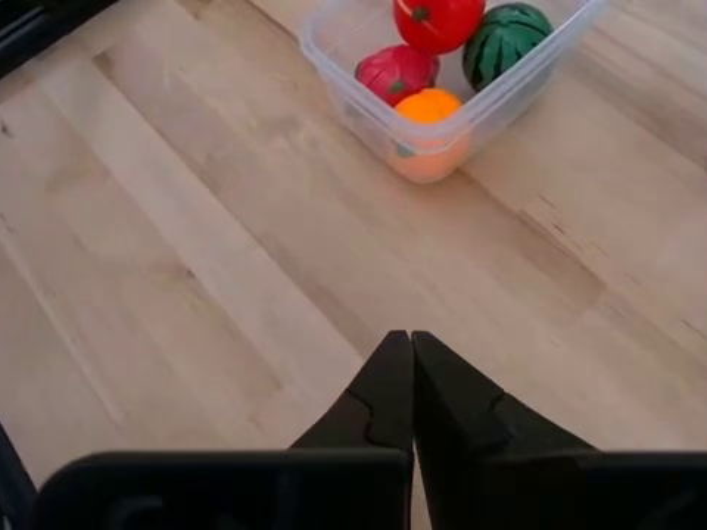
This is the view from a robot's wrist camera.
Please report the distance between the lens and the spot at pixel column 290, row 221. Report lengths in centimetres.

approximately 33.5 cm

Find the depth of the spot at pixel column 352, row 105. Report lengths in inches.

approximately 11.6 in

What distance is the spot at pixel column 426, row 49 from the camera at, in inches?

approximately 12.2 in

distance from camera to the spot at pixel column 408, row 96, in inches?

approximately 12.3 in

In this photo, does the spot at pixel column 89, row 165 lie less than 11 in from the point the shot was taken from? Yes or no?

no

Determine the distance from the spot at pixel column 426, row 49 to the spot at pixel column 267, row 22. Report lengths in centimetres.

approximately 17.3 cm

